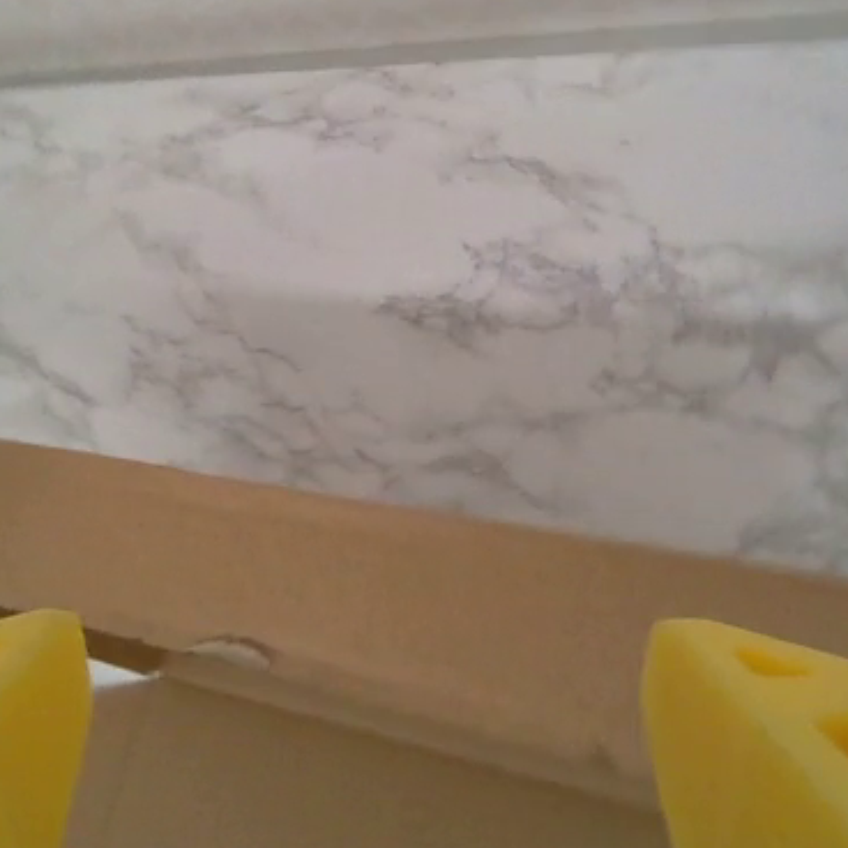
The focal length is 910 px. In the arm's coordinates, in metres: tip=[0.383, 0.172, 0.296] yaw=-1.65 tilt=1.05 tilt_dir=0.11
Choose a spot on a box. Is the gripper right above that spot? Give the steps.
Box: pixel (385, 676)
Going straight down, the gripper lands at: (625, 839)
Offset right in the picture ≈ -0.036 m
Offset up in the picture ≈ 0.024 m
Picture right, in the arm's axes = (cos(yaw), sin(yaw)) = (cos(-1.65), sin(-1.65)) = (-0.079, -0.997)
Picture up, in the arm's axes = (-sin(yaw), cos(yaw)) = (0.997, -0.079)
Move = offset right * picture right + offset up * picture up = -0.036 * (-0.079, -0.997) + 0.024 * (0.997, -0.079) = (0.027, 0.034) m
New position = tip + move = (0.383, 0.172) + (0.027, 0.034) = (0.410, 0.206) m
Length of the move = sqrt(0.027^2 + 0.034^2) = 0.043 m
Lined up (within 0.02 m)? 0.043 >= 0.02, so no
